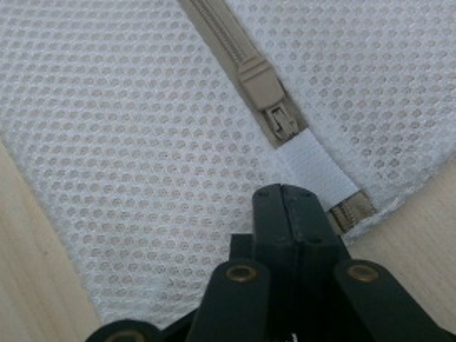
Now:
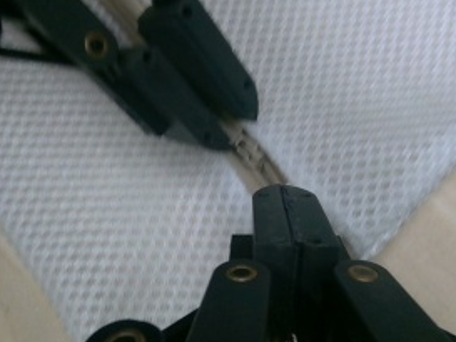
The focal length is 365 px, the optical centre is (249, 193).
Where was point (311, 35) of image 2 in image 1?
out of view
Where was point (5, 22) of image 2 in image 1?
out of view
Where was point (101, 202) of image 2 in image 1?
[111, 134]
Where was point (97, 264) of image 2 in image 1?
[106, 198]
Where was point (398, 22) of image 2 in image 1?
out of view
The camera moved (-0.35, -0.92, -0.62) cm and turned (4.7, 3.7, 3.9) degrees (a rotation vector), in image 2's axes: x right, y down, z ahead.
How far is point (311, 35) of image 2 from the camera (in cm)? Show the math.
In image 1: out of view, so can't triangulate
Estimated depth ≈ 13.6 cm
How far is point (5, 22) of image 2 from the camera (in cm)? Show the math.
In image 1: out of view, so can't triangulate
Estimated depth ≈ 7.5 cm
